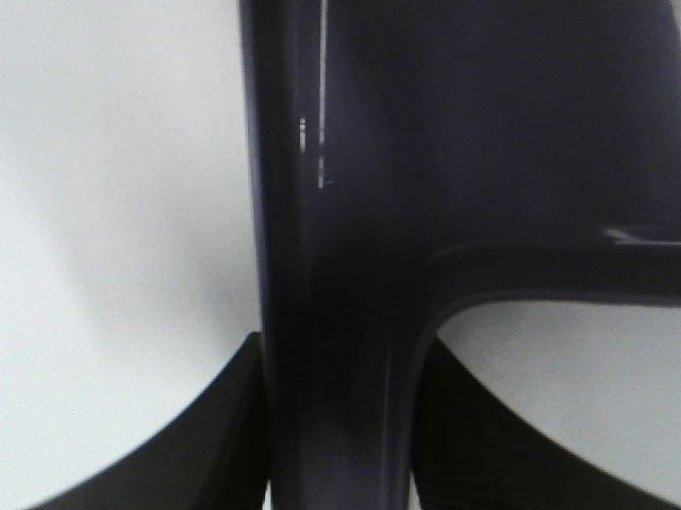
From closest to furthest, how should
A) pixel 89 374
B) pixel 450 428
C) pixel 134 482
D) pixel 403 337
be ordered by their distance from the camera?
pixel 134 482 < pixel 450 428 < pixel 403 337 < pixel 89 374

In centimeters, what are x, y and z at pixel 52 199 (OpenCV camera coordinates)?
(-7.3, -0.8, 13.6)

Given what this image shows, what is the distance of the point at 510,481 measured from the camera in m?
0.065

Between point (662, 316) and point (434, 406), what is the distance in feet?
0.204

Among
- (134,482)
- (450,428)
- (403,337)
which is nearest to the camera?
(134,482)

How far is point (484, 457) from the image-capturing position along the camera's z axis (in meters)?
0.071

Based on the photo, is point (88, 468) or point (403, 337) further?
point (88, 468)

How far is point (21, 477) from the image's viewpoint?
17.5 centimetres

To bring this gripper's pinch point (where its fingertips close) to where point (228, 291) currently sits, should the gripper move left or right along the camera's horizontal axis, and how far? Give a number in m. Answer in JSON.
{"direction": "left", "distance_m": 0.029}

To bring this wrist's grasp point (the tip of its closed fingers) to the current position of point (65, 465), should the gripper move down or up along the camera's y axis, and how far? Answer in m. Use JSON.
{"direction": "down", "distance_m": 0.043}

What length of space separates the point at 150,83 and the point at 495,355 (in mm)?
104

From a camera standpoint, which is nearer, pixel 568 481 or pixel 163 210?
pixel 568 481

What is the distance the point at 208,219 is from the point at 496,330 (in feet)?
0.249

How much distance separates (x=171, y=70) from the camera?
0.119 m

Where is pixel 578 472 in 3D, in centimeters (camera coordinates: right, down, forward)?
(3.0, 3.1, 6.7)

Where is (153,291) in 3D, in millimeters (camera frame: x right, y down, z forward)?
(-49, 16, 141)

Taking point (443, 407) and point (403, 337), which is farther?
point (403, 337)

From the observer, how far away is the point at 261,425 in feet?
0.330

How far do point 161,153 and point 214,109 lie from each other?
18 mm

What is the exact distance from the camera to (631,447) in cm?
13.1

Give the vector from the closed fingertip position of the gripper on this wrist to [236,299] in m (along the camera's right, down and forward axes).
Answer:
(-0.027, -0.014, 0.017)

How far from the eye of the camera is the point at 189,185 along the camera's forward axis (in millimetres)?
128

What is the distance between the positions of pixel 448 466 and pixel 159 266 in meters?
0.088

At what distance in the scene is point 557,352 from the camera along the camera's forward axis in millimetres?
127

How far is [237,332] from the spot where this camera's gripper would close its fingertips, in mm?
34

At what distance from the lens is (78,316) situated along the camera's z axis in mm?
148

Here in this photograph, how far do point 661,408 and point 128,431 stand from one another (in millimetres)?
145
